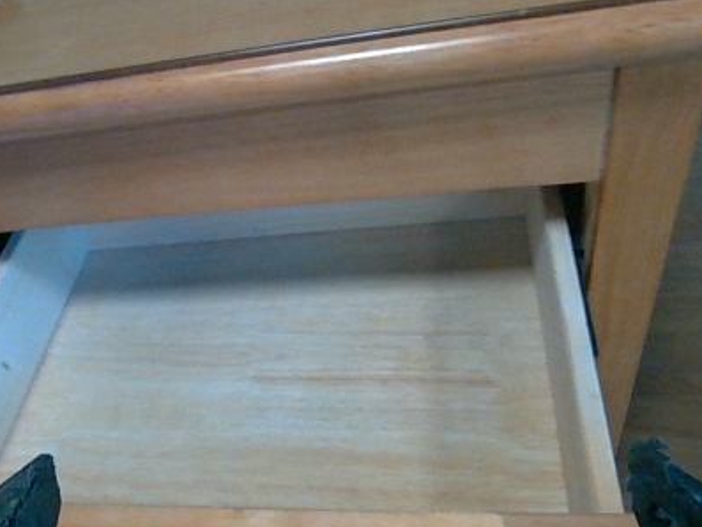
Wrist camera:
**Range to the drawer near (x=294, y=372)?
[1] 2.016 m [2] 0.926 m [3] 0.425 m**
[3]

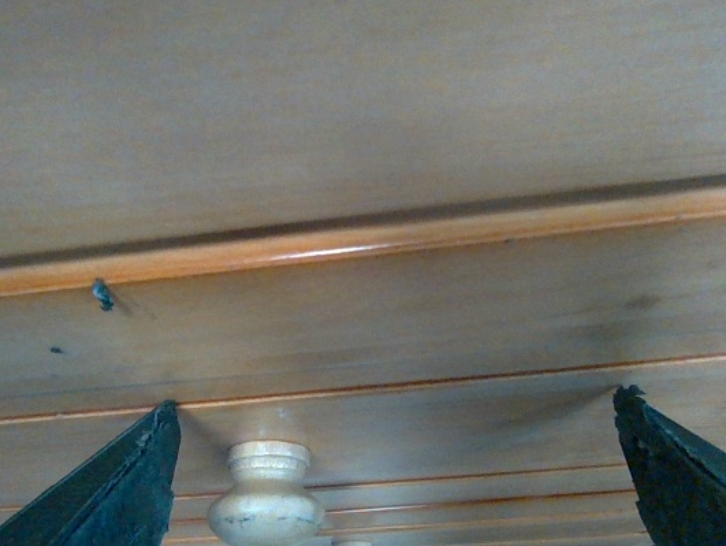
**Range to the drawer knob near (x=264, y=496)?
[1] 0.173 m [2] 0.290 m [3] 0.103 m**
[3]

